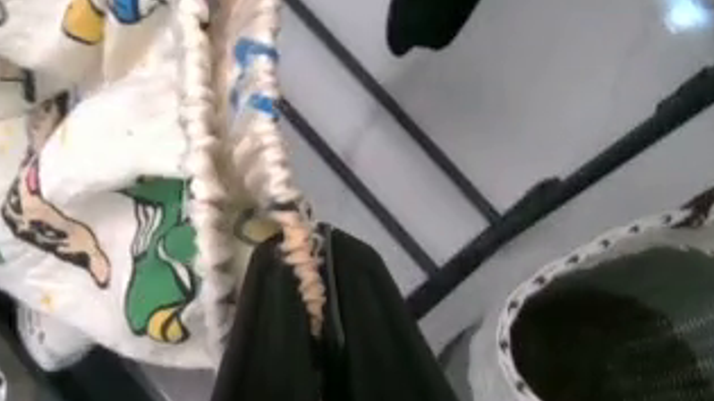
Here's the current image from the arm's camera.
nearer to lens (the spot at pixel x=633, y=39 / the spot at pixel x=327, y=28): spot at pixel x=327, y=28
depth reading for the spot at pixel x=334, y=78 (meters): 1.2
the spot at pixel x=558, y=64 distance to camera (meters): 1.4
depth offset the spot at pixel x=402, y=96 relative to the spot at pixel x=626, y=236 (meters): 0.5
